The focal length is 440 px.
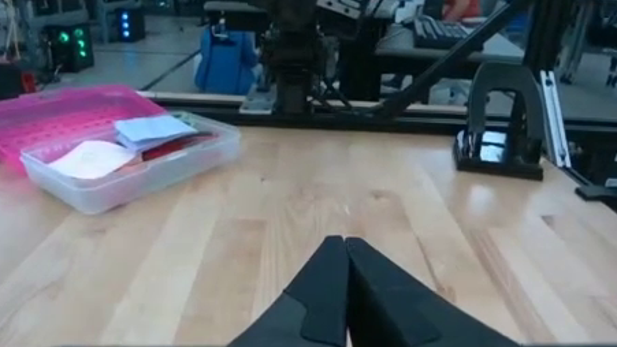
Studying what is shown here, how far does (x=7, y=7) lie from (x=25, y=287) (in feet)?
13.71

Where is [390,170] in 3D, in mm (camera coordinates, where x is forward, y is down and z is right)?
(555, -4, 102)

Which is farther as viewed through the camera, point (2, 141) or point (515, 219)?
point (2, 141)

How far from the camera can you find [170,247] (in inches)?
14.87

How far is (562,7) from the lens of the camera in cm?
61.3

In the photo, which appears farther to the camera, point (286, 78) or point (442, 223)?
point (286, 78)

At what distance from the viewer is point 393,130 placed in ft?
2.26

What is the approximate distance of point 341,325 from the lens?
0.07 m

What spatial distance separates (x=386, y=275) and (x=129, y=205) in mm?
406

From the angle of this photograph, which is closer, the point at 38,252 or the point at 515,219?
the point at 38,252

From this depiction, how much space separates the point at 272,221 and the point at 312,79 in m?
0.32

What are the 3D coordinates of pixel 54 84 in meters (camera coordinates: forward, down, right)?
(3.693, -0.750, -2.137)

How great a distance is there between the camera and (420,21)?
1.31 m

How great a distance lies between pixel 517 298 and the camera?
1.104ft

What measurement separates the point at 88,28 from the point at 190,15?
106.5 centimetres

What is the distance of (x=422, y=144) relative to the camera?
0.65 metres

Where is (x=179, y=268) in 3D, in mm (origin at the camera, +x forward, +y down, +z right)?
(352, 76, -103)

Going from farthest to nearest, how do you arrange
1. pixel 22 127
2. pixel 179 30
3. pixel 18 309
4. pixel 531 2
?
pixel 179 30
pixel 531 2
pixel 22 127
pixel 18 309

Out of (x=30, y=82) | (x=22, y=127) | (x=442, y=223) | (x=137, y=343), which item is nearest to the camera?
(x=137, y=343)

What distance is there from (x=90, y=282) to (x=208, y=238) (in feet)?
0.33

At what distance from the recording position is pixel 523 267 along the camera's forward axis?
373mm

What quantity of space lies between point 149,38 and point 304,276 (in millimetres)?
5183

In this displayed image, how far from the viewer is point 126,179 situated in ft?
1.41
